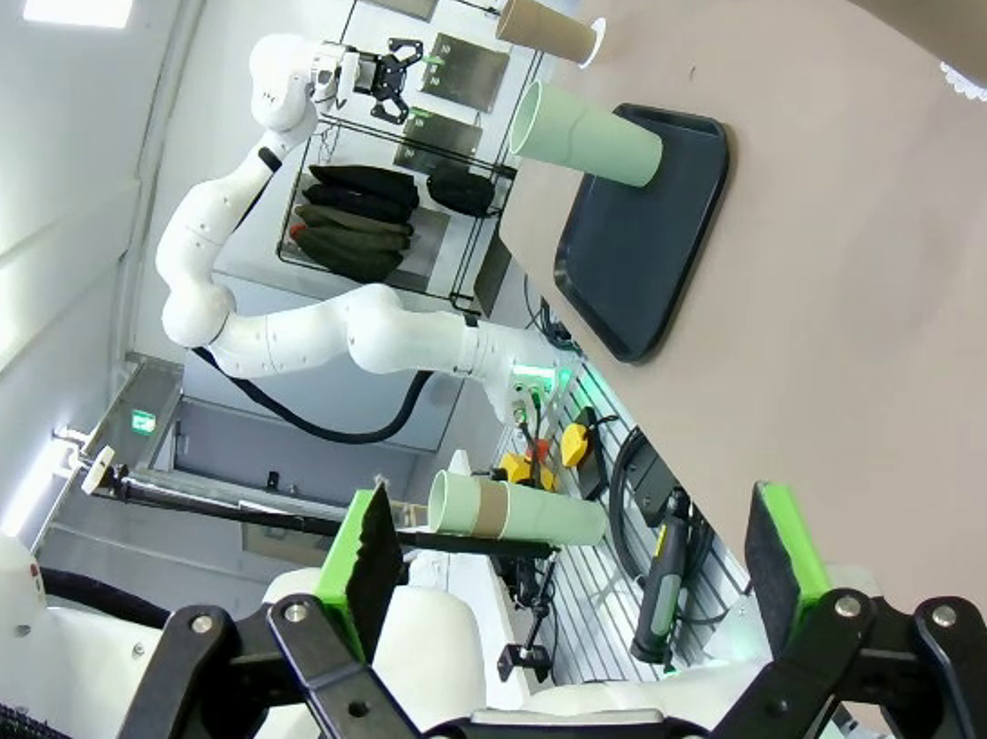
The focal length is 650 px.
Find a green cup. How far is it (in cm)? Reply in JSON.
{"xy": [561, 129], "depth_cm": 66.7}
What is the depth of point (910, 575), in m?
0.32
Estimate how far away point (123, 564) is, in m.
2.69
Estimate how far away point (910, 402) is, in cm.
35.1
